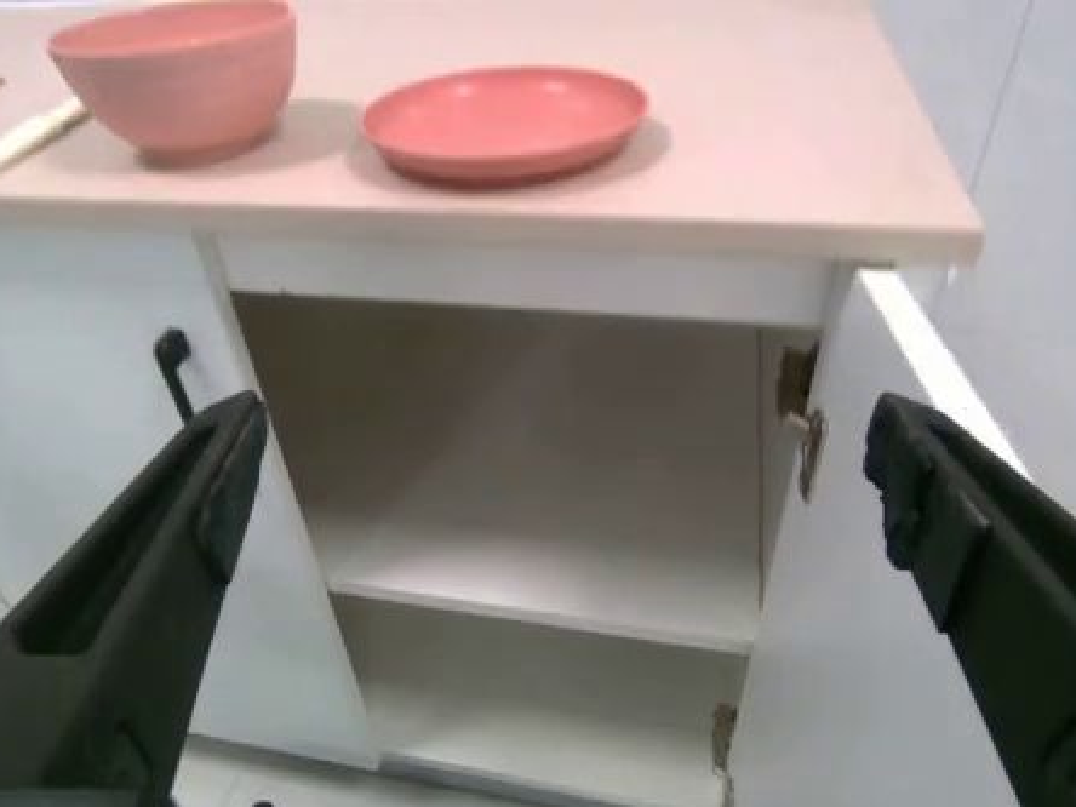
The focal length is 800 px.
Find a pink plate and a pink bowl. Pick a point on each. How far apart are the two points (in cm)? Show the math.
Pink plate: pixel (507, 124), depth ≈ 50.8 cm
Pink bowl: pixel (178, 69), depth ≈ 43.5 cm
Gap across the image ≈ 18.1 cm
Depth gap = 50.8 - 43.5 = 7.3 cm
Straight-line distance = sqrt(gap across the image^2 + depth gap^2) = sqrt(18.1^2 + 7.3^2) = 19.5 cm
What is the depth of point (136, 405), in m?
0.582
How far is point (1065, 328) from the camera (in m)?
0.984
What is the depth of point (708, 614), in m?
0.647
